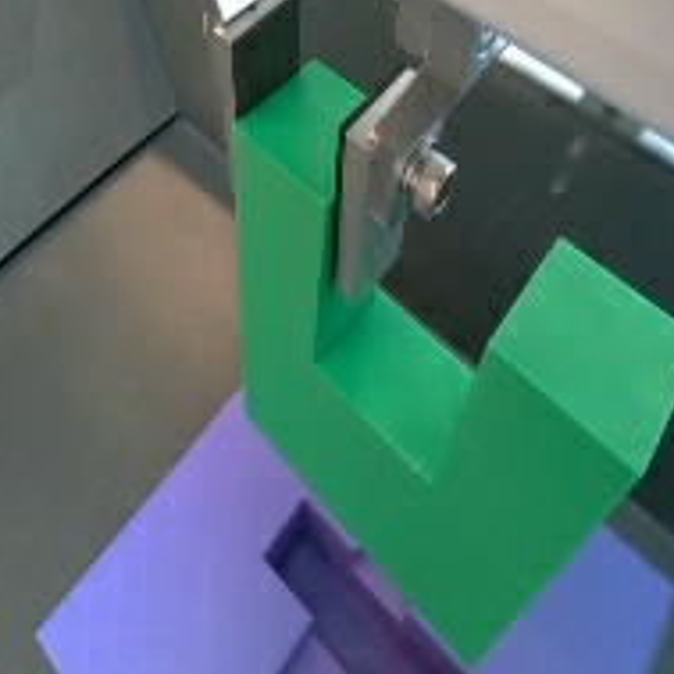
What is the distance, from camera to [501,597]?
148 millimetres

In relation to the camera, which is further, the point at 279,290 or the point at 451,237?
the point at 451,237

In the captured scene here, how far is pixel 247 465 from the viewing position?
0.309m

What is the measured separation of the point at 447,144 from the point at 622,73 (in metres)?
0.317

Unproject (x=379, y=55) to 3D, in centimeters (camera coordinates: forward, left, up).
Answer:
(38.5, -2.9, 14.5)

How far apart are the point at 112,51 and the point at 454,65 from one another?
1.488ft

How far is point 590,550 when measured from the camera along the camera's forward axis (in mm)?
306

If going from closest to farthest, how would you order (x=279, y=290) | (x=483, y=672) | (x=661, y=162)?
(x=279, y=290) → (x=483, y=672) → (x=661, y=162)

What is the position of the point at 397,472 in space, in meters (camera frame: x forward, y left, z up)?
(0.154, -0.016, -0.028)

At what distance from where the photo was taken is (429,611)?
179 mm

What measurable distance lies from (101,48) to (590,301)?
1.553 feet

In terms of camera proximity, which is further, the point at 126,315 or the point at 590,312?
the point at 126,315

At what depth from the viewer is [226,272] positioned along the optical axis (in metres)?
0.437

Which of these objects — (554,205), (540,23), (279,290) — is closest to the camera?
(540,23)

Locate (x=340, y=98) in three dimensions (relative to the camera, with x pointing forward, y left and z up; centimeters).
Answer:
(13.9, -0.1, 4.5)

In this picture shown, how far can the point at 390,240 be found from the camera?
137mm

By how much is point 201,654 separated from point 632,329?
226 millimetres

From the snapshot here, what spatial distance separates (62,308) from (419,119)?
37.4 centimetres

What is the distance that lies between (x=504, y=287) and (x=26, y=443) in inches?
13.11

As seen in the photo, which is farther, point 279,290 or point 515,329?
point 279,290

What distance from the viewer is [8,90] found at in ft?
1.386

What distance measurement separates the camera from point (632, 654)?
0.284m

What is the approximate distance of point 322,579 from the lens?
0.322m
